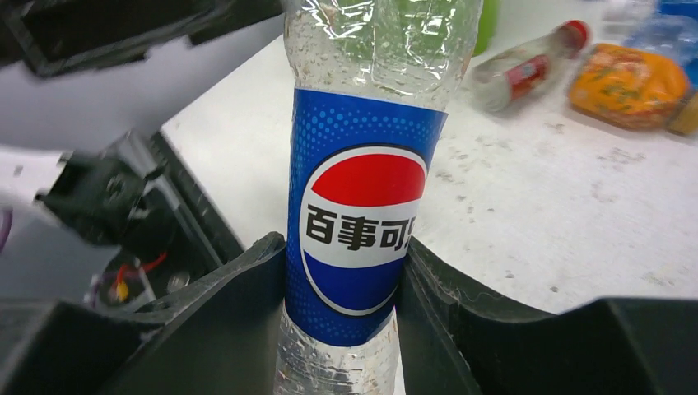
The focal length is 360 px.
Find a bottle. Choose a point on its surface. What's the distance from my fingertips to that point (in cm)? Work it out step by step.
Where the fingertips would meet: pixel (339, 240), depth ≈ 14.9 cm
Bottle: pixel (522, 72), depth ≈ 38.4 cm
Ahead = object depth − fingertip depth = 38.4 − 14.9 = 23.5 cm
Right of the fingertips ≈ 19.3 cm
Down from the fingertips ≈ -15.4 cm
Straight-line distance = √(ahead² + right² + down²) = √(23.5² + 19.3² + (-15.4)²) = 34.1 cm
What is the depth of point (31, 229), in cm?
59.4
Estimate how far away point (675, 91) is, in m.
0.326
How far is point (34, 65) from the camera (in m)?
0.143
